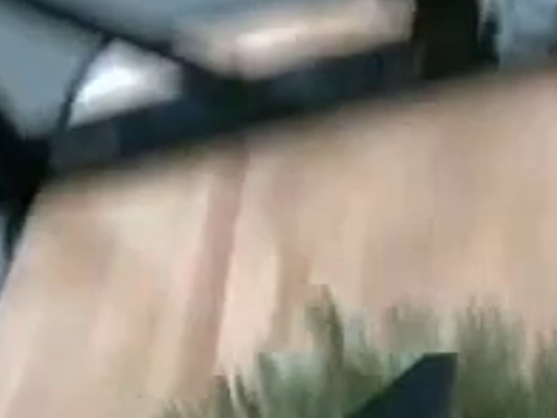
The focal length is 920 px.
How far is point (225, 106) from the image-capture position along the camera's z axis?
2.397 ft

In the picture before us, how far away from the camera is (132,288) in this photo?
25.94 inches

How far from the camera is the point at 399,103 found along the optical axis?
67.9 centimetres

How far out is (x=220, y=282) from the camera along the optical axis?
624 mm

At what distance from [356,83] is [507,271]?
0.739ft

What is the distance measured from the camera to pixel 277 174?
0.683 m

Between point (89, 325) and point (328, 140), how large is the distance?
0.679ft

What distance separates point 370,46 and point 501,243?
210mm

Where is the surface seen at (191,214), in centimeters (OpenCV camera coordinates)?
(-5.8, 0.5, 68.8)

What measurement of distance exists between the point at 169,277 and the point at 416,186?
17.8 cm

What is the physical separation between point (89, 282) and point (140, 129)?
0.133 meters

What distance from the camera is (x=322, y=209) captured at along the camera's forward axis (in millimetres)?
635

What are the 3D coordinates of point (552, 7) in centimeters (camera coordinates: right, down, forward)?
(20.4, -15.2, 66.7)

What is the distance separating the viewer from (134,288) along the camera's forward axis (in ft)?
2.158

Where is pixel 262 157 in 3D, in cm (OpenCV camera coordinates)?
(-0.9, -3.8, 70.4)

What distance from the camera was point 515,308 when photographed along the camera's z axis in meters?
0.507

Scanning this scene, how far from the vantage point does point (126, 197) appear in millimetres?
734
